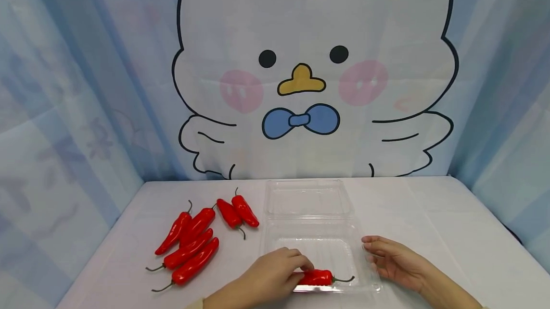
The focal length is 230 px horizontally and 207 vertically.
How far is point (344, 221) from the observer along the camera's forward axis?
59.8 cm

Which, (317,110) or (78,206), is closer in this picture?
(78,206)

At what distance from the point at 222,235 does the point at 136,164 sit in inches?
15.22

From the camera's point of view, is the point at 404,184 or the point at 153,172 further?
the point at 153,172

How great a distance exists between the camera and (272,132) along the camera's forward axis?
656 mm

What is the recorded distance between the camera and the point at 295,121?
66.2 centimetres

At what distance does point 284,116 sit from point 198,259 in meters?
0.44

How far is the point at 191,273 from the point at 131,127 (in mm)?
504

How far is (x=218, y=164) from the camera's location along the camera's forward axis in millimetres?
768

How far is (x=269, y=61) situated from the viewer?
1.770ft

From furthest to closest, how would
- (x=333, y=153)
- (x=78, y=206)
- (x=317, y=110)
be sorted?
1. (x=333, y=153)
2. (x=317, y=110)
3. (x=78, y=206)

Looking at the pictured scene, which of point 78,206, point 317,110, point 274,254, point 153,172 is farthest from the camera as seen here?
point 153,172

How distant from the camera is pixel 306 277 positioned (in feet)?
1.44

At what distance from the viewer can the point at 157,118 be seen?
24.18 inches

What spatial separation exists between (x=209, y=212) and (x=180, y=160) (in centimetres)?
21.6

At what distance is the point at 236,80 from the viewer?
0.57 meters

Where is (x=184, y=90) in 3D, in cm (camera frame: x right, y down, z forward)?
(-24.4, -19.0, 62.4)

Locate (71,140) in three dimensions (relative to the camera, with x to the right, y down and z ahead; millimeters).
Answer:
(-426, -33, 476)

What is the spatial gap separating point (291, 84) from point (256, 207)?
1.214 feet

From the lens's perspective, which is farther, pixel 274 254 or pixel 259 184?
pixel 259 184

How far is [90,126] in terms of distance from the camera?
0.53m

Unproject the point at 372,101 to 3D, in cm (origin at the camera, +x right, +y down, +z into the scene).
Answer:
(25.0, -14.9, 61.2)

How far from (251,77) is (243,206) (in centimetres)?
36.6
